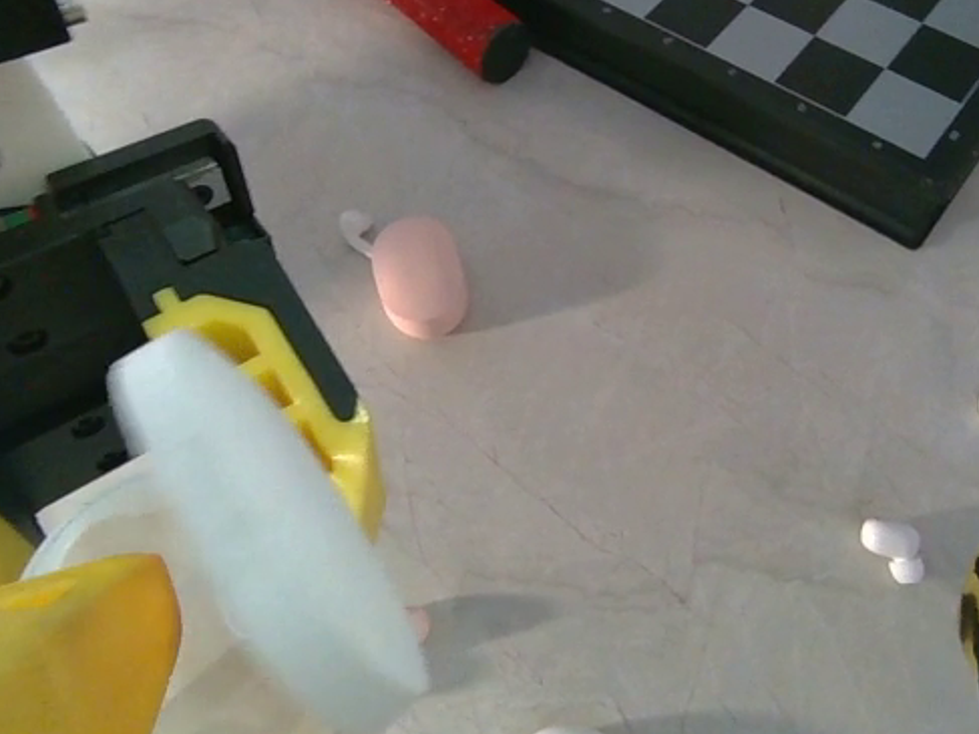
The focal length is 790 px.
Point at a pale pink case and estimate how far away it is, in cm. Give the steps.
Position in the image: (417, 278)
Endpoints: (391, 221), (450, 333)
Span in pixels = √((450 - 391)² + (333 - 221)²) = 127 px
Real span ≈ 6.2 cm
Distance from the camera = focal length × real span / span in pixels = 790 × 6.2 / 127 = 38.6 cm
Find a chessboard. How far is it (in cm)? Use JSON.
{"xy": [785, 3], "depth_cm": 41.7}
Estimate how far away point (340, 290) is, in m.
0.394
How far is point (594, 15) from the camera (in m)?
0.422
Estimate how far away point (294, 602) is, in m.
0.090
